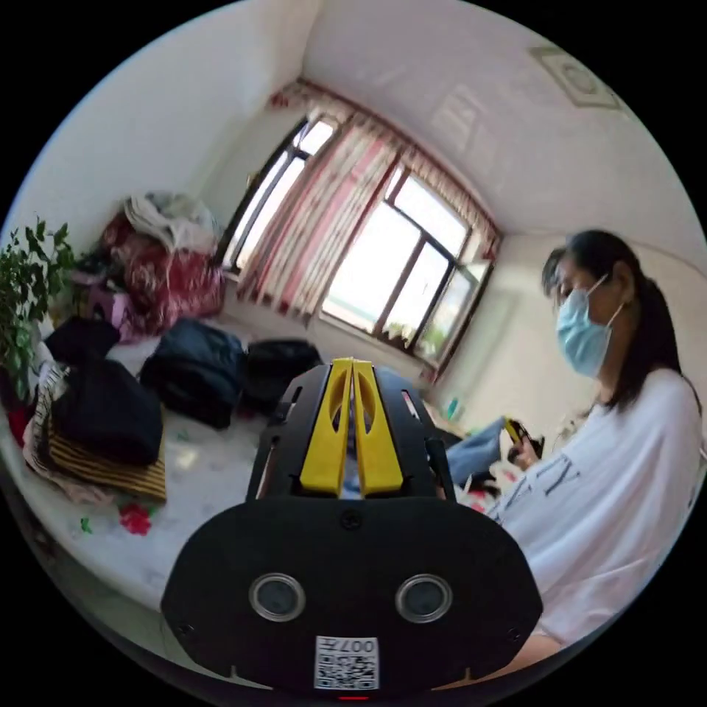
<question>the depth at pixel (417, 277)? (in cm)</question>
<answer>210.9 cm</answer>
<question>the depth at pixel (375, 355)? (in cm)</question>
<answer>208.3 cm</answer>
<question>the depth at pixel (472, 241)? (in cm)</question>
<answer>204.3 cm</answer>
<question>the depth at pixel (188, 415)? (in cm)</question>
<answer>57.2 cm</answer>
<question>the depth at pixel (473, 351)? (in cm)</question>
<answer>225.2 cm</answer>
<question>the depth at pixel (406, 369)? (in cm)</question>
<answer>226.0 cm</answer>
